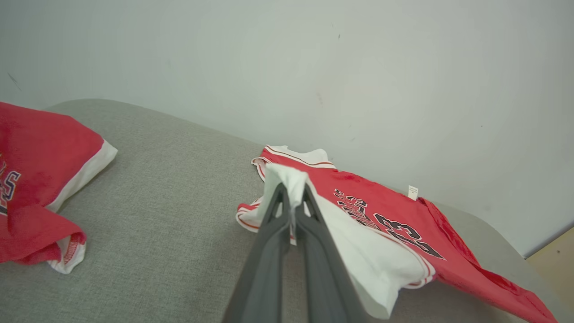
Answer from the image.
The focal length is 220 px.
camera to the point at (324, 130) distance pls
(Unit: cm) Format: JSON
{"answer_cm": 71.4}
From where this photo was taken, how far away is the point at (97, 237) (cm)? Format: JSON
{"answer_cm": 19.6}
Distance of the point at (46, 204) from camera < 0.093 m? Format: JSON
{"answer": false}
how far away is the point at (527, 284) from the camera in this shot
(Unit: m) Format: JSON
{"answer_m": 0.402}
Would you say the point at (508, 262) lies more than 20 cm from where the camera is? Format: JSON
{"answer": true}
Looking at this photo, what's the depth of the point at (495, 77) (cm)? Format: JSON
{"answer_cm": 62.1}
